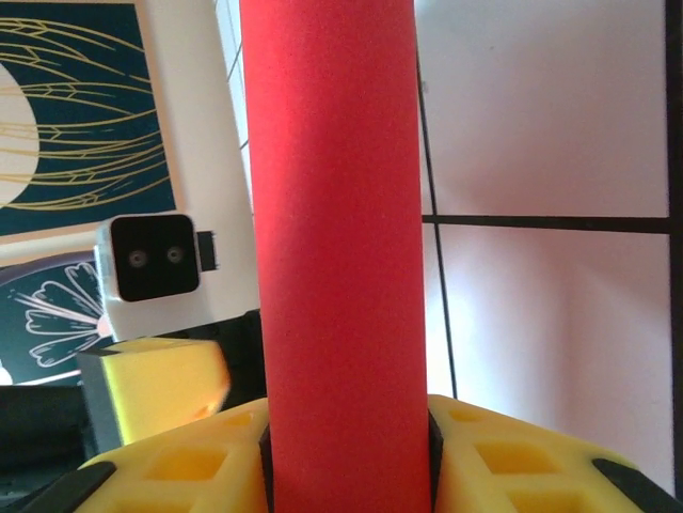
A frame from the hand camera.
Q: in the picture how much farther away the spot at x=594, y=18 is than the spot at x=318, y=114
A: ~4.2 cm
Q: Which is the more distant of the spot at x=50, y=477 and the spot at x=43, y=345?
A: the spot at x=43, y=345
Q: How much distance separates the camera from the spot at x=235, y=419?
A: ~7.9 cm
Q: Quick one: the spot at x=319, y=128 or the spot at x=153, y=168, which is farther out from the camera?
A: the spot at x=153, y=168
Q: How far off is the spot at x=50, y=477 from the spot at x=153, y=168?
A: ~52.0 cm
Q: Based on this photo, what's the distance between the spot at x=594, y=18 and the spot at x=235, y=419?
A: ~12.6 cm
